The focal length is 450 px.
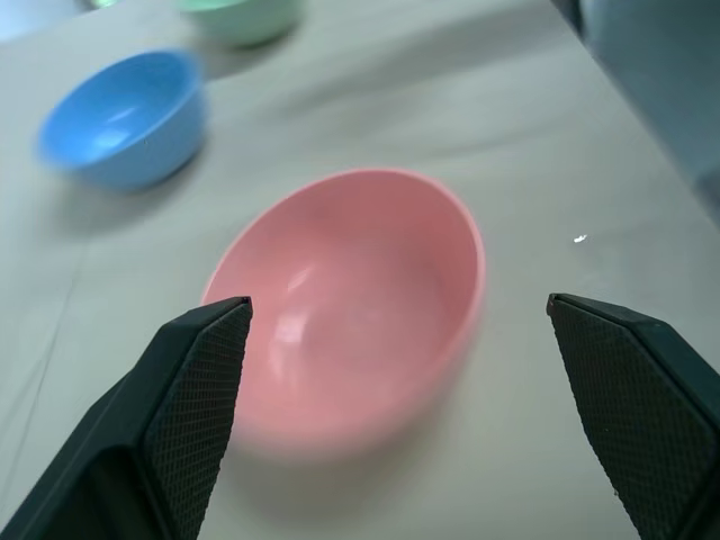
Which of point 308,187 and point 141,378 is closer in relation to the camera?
point 141,378

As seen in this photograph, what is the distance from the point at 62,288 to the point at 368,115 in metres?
0.263

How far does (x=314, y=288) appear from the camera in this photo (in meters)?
0.248

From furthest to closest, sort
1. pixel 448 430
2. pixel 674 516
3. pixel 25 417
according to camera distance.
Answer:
1. pixel 25 417
2. pixel 448 430
3. pixel 674 516

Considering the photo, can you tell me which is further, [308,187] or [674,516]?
[308,187]

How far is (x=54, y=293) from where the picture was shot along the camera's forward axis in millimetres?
327

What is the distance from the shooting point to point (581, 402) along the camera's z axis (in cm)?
9.0

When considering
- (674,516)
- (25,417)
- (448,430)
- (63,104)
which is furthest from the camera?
(63,104)

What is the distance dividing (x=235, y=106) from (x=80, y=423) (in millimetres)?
372

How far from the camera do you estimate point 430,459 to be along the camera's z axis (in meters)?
0.187

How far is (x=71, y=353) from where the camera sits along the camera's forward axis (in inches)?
11.39

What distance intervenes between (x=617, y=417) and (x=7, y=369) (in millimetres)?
361

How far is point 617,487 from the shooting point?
0.078 metres

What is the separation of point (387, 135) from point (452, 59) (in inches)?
3.83

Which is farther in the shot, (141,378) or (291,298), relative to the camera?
(291,298)

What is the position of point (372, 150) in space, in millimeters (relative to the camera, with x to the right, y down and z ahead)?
(9, -85, 310)

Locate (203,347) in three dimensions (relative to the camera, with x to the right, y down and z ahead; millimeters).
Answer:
(-26, 12, 73)

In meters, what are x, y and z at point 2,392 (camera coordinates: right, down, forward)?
(-0.234, 0.079, 0.287)

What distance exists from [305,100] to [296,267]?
18.3cm

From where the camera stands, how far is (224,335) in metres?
0.084

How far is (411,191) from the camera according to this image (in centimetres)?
22.5

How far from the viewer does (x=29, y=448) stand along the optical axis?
10.13 inches

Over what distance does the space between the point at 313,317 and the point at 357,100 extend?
196 millimetres
